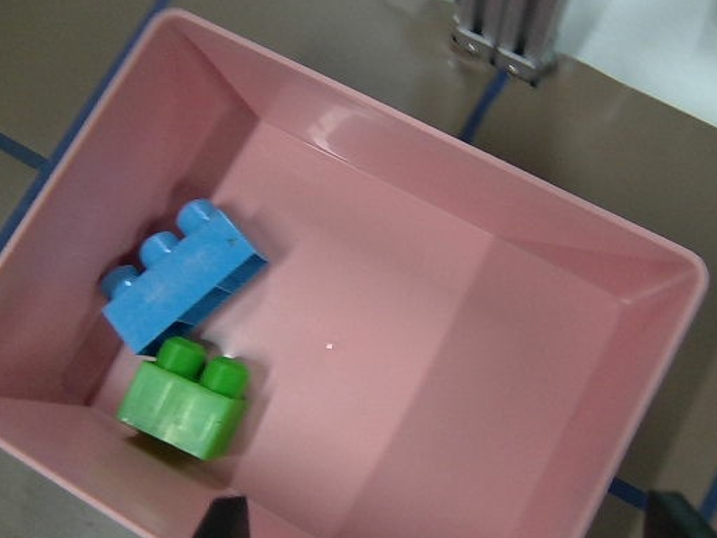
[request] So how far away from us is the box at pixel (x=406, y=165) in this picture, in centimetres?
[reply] 38.4 cm
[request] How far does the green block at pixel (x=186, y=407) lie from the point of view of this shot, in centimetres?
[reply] 39.3 cm
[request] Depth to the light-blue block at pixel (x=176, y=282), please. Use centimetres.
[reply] 40.4 cm
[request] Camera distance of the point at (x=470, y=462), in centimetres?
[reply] 39.3 cm
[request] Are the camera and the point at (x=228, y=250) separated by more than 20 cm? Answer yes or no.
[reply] Yes
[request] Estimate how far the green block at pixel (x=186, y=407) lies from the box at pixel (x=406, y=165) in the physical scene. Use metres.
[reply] 0.196 m
